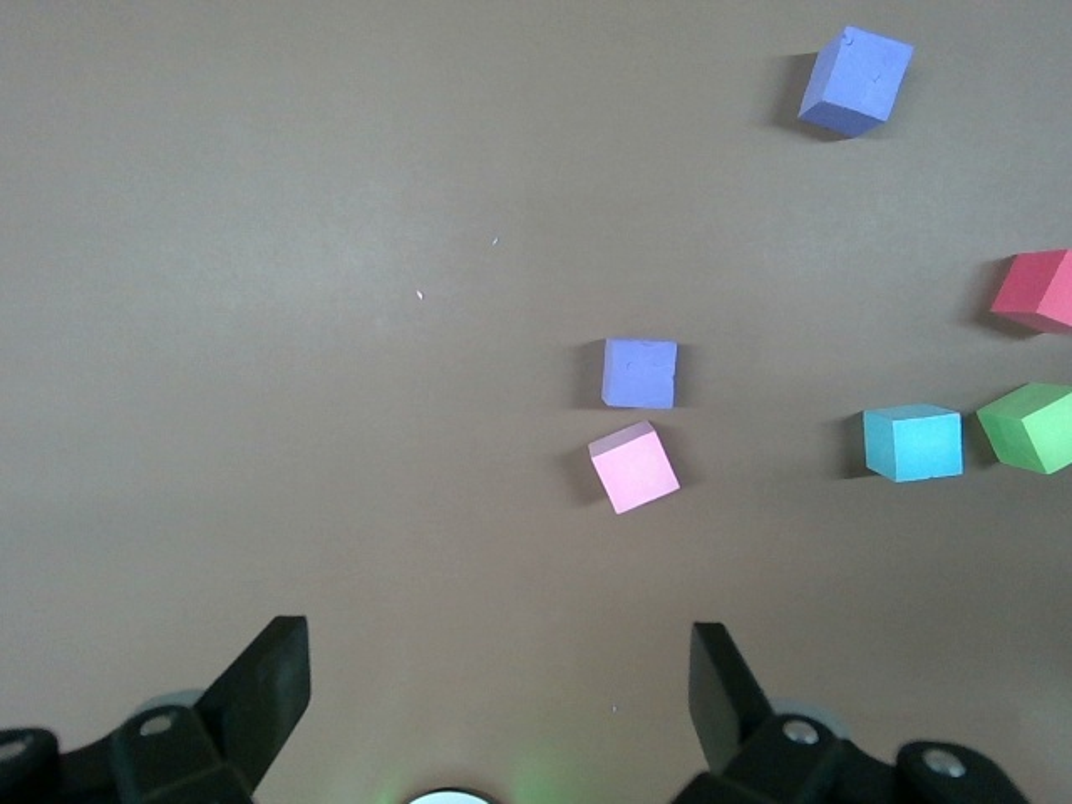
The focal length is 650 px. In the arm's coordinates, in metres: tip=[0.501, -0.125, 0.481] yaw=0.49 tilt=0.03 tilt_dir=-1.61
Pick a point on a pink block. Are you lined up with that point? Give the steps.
Pink block: pixel (630, 461)
Going straight down, the gripper lands at: (540, 414)
Gap right in the image ≈ 0.084 m
Gap up in the image ≈ -0.037 m
Image right, in the arm's axes = (cos(yaw), sin(yaw)) = (cos(0.49), sin(0.49)) = (0.882, 0.471)
Image up, in the arm's axes = (-sin(yaw), cos(yaw)) = (-0.471, 0.882)
Move = gap right × image right + gap up × image up = 0.084 × (0.882, 0.471) + (-0.037) × (-0.471, 0.882) = (0.092, 0.007) m
New position = tip + move = (0.501, -0.125) + (0.092, 0.007) = (0.593, -0.118) m
Distance to move = √(0.092² + 0.007²) = 0.092 m
Lined up (within 0.02 m)? 0.092 ≥ 0.02, so no
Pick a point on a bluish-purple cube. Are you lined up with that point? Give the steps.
Bluish-purple cube: pixel (639, 367)
Going straight down, the gripper lands at: (540, 414)
Gap right in the image ≈ 0.090 m
Gap up in the image ≈ 0.048 m
Image right, in the arm's axes = (cos(yaw), sin(yaw)) = (cos(0.49), sin(0.49)) = (0.882, 0.471)
Image up, in the arm's axes = (-sin(yaw), cos(yaw)) = (-0.471, 0.882)
Move = gap right × image right + gap up × image up = 0.090 × (0.882, 0.471) + 0.048 × (-0.471, 0.882) = (0.057, 0.085) m
New position = tip + move = (0.501, -0.125) + (0.057, 0.085) = (0.558, -0.040) m
Distance to move = √(0.057² + 0.085²) = 0.102 m
Lined up (within 0.02 m)? 0.102 ≥ 0.02, so no
